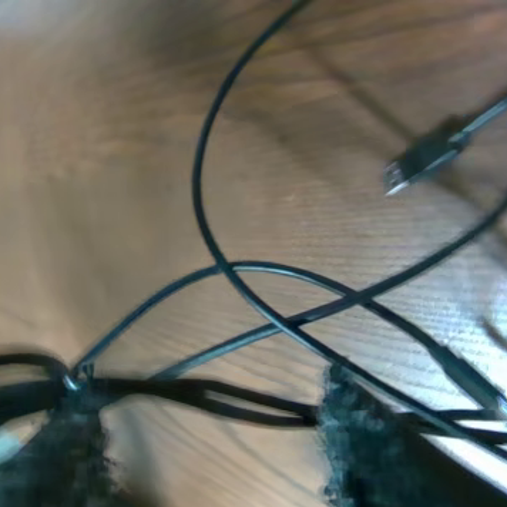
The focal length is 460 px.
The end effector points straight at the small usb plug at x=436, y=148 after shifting 109 millimetres to the right and 28 millimetres up.
